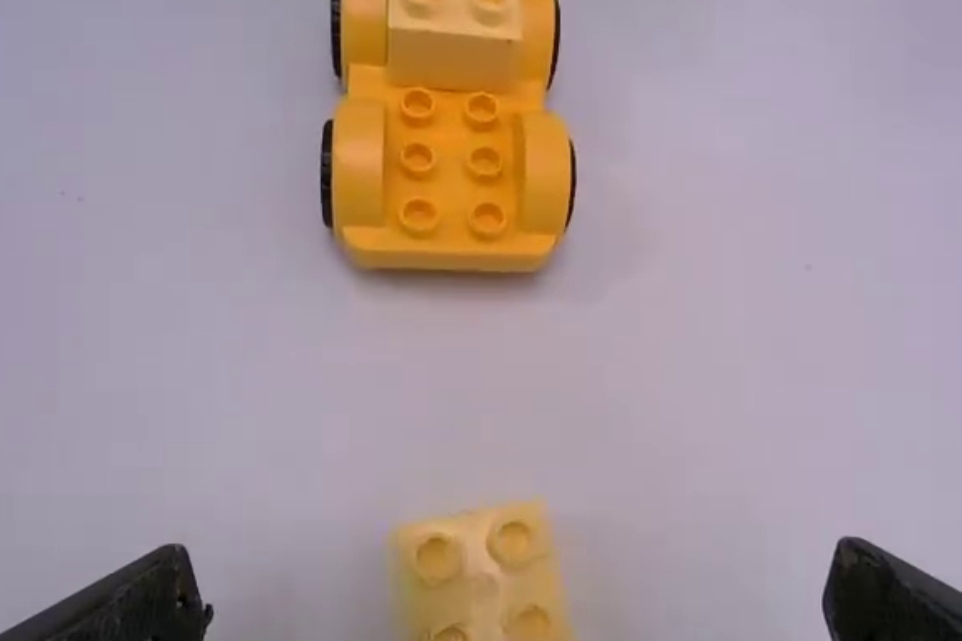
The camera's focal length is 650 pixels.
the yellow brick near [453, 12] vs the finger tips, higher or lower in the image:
higher
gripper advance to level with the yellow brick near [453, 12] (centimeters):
10.3
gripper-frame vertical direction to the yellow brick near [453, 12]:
up
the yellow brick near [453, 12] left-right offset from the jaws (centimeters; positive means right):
-1.5
